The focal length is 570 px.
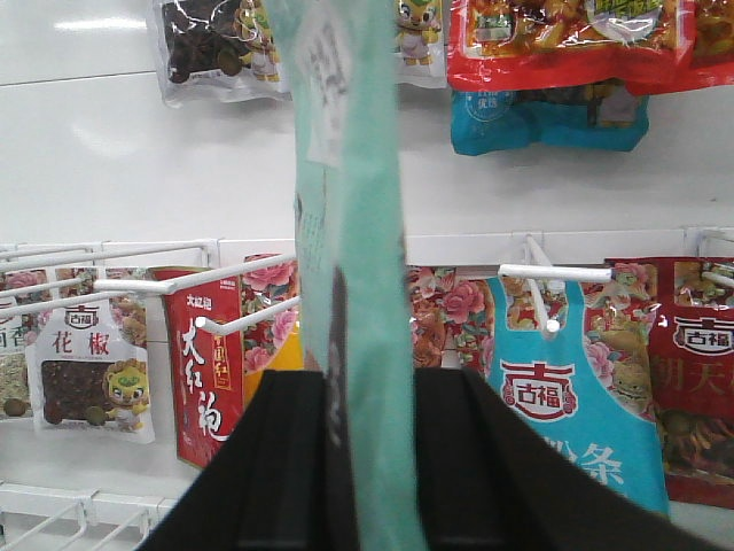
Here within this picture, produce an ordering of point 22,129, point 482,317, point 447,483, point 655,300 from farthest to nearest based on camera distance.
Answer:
point 22,129 > point 482,317 > point 655,300 > point 447,483

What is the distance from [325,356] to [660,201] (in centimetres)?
47.8

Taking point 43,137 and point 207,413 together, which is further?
point 43,137

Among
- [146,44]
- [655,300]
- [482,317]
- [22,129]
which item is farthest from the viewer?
[22,129]

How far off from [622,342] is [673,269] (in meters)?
0.108

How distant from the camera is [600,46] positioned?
0.332m

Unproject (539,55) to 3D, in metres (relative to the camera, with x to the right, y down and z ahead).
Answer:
(0.104, -0.122, 0.338)

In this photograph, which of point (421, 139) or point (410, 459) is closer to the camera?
point (410, 459)

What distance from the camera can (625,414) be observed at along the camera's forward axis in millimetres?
413

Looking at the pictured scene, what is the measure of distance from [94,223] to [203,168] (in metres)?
0.145

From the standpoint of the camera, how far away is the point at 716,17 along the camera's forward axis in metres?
0.334

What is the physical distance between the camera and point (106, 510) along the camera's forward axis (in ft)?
2.160

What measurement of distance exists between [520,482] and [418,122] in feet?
1.616

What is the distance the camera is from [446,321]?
542mm

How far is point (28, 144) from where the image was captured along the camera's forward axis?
25.22 inches

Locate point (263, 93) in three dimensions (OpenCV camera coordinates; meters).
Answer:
(-0.096, -0.160, 0.542)

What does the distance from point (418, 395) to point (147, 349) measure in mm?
604

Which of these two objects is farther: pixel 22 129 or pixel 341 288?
pixel 22 129

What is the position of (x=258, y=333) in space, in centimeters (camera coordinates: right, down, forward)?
(-9.6, 6.6, 51.8)

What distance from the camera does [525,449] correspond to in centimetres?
8.5

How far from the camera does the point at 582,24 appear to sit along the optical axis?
33.2 cm

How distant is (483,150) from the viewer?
1.635ft

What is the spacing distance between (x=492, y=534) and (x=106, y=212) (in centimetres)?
63.4
